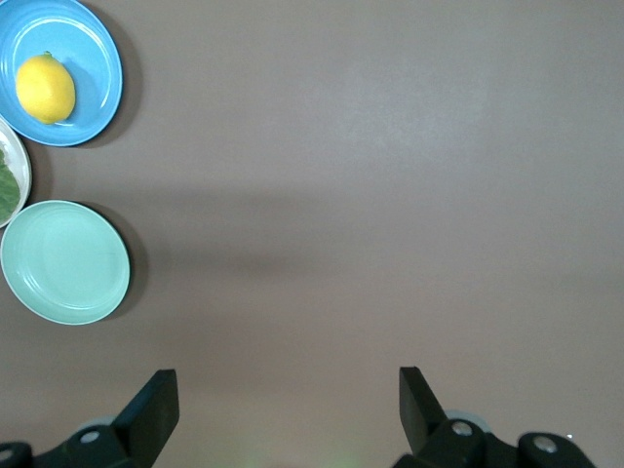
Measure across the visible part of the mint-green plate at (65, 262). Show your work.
Real size: about 19.9 cm
Edges: (17, 214), (114, 311)
Size in pixels = sqrt((114 - 17)^2 + (311 - 214)^2) = 137 px
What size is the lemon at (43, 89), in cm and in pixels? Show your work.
Real size: about 6.9 cm
Edges: (19, 102), (70, 77)
Size in pixels = sqrt((70 - 19)^2 + (102 - 77)^2) = 57 px
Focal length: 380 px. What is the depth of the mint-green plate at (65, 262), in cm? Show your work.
Distance from the camera = focal length * real size / size in pixels = 380 * 19.9 / 137 = 55.2 cm
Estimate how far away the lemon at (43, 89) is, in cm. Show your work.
Distance from the camera = focal length * real size / size in pixels = 380 * 6.9 / 57 = 46.0 cm
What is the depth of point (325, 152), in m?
0.544
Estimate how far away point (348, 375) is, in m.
0.617
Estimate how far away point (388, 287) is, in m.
0.583
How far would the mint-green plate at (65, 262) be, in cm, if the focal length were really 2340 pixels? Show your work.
Distance from the camera = focal length * real size / size in pixels = 2340 * 19.9 / 137 = 339.9 cm
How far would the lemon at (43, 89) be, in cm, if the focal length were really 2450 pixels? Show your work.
Distance from the camera = focal length * real size / size in pixels = 2450 * 6.9 / 57 = 296.6 cm
